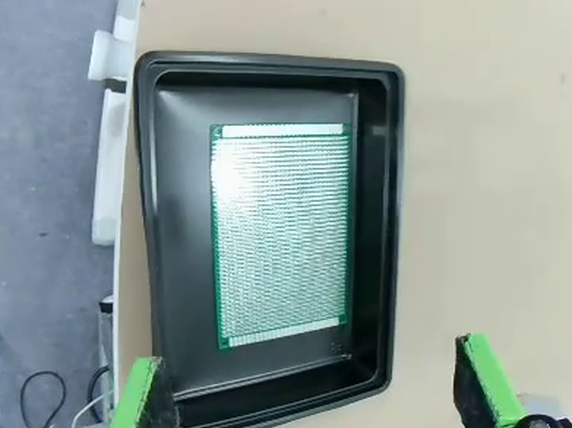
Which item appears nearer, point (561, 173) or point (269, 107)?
point (269, 107)

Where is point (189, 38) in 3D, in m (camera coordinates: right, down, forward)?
(-0.048, -0.085, 0.246)

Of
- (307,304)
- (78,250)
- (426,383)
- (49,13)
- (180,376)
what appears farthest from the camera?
(78,250)

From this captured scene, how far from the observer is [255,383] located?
29.1 cm

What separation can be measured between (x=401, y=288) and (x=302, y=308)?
0.072 meters

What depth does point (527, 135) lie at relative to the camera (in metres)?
0.357

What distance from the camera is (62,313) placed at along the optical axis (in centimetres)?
108.6

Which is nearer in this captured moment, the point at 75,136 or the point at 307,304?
the point at 307,304

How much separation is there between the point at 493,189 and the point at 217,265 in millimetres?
203

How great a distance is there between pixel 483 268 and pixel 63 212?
0.931m

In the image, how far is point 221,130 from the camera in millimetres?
260

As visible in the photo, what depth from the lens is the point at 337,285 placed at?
11.99 inches

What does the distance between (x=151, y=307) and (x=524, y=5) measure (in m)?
0.321

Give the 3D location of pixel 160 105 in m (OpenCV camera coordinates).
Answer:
(-0.061, -0.051, 0.245)

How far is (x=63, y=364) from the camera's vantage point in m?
1.103

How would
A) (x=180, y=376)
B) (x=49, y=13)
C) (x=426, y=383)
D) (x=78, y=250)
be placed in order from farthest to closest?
(x=78, y=250) > (x=49, y=13) > (x=426, y=383) > (x=180, y=376)

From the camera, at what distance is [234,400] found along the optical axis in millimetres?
276

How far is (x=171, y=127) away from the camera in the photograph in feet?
0.817

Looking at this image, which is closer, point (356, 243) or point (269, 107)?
point (269, 107)

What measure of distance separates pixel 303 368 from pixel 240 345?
0.144 feet

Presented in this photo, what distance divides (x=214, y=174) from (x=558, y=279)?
31.2cm

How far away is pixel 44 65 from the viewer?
98.8cm

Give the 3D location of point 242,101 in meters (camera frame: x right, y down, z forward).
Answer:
(-0.022, -0.056, 0.261)
